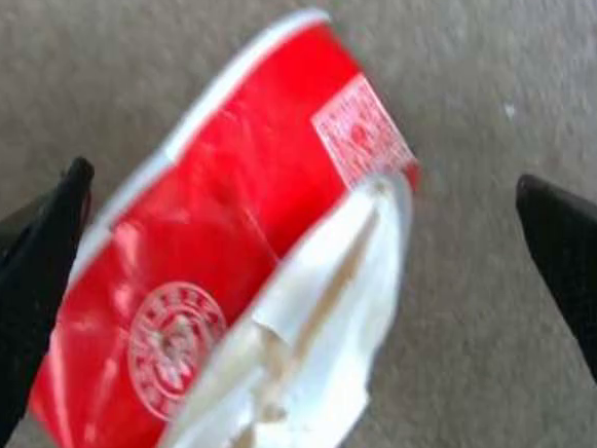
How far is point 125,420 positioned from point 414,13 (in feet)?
0.512

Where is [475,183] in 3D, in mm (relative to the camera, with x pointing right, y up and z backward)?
(67, 12, -196)

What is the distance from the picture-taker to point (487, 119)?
0.646 ft

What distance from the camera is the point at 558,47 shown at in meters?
0.199

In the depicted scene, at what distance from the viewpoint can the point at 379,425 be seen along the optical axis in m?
0.188

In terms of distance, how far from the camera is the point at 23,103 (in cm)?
18.1

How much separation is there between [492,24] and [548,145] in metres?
0.042

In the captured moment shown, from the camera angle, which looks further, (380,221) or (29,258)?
(380,221)

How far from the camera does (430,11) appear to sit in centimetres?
19.5

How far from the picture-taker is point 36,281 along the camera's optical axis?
8.9 cm

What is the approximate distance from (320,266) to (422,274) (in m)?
0.051

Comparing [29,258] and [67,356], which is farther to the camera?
[67,356]

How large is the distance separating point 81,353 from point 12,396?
9.4 cm

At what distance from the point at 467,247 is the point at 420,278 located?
0.020m

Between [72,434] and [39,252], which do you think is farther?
[72,434]

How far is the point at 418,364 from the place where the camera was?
190mm

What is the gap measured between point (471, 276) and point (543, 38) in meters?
0.076

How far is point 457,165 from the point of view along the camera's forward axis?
0.195 meters

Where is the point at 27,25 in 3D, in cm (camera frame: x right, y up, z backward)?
(-10.3, 5.7, -18.0)

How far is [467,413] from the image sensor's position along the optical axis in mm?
191

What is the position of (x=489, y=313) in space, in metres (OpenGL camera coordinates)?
(0.072, -0.025, -0.194)
